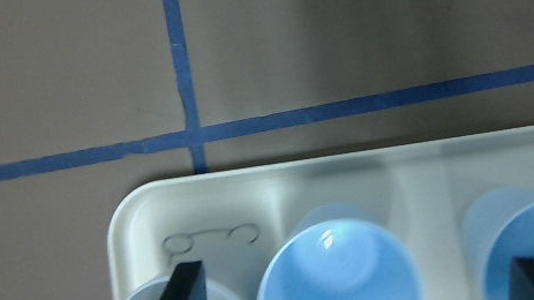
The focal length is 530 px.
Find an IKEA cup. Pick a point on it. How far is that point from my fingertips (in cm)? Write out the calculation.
Where the fingertips would meet: pixel (354, 274), depth ≈ 16.0 cm
IKEA cup: pixel (339, 289), depth ≈ 30.3 cm
Forward = object depth − fingertip depth = 30.3 − 16.0 = 14.3 cm
Right of the fingertips ≈ 0.2 cm
Down from the fingertips ≈ 5.9 cm
Straight-line distance = √(forward² + right² + down²) = √(14.3² + 0.2² + 5.9²) = 15.5 cm
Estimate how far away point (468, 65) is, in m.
0.323
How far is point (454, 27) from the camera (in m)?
0.324
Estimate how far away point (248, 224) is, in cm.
31.9
